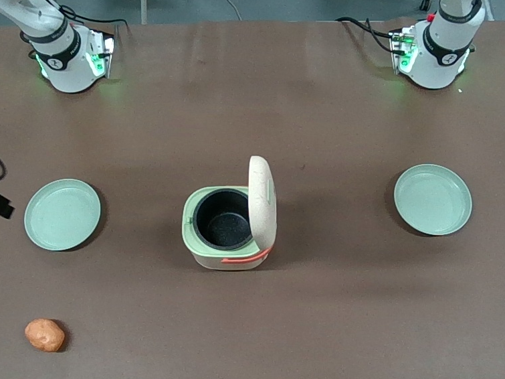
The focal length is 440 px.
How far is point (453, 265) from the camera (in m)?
1.091
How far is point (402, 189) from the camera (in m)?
1.153
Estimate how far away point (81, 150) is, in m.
1.227
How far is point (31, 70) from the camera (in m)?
1.311
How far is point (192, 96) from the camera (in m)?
1.280
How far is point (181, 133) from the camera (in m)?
1.241
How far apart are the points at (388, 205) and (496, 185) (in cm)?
29.8
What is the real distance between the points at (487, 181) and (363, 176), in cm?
32.6
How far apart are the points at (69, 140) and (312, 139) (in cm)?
67.8
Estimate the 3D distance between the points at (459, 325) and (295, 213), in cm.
47.2
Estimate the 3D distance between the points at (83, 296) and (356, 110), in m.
0.890
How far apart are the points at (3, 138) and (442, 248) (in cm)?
123.0
